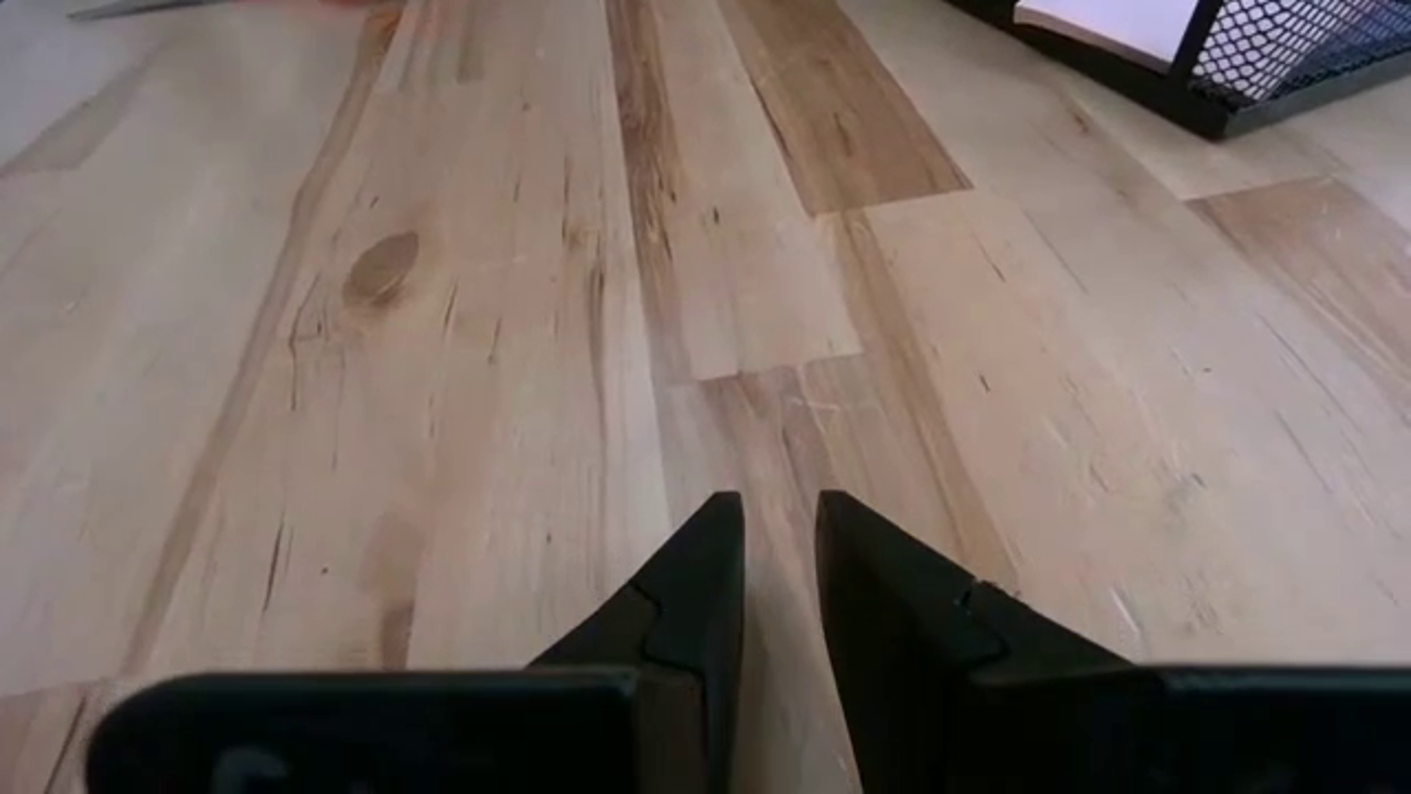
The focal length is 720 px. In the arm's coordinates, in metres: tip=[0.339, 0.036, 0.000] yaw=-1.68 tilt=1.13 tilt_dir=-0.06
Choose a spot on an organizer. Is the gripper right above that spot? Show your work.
Organizer: at (1275, 56)
Going straight down, the gripper lands at: (790, 565)
Offset right in the image ≈ 0.133 m
Offset up in the image ≈ 0.127 m
Image right, in the arm's axes = (cos(yaw), sin(yaw)) = (cos(-1.68), sin(-1.68)) = (-0.109, -0.994)
Image up, in the arm's axes = (-sin(yaw), cos(yaw)) = (0.994, -0.109)
Move = offset right × image right + offset up × image up = 0.133 × (-0.109, -0.994) + 0.127 × (0.994, -0.109) = (0.112, -0.146) m
Goal = tip + move = (0.339, 0.036) + (0.112, -0.146) = (0.451, -0.110) m
Length of the move = √(0.112² + (-0.146)²) = 0.184 m
Lined up (within 0.02 m)? 0.184 ≥ 0.02, so no
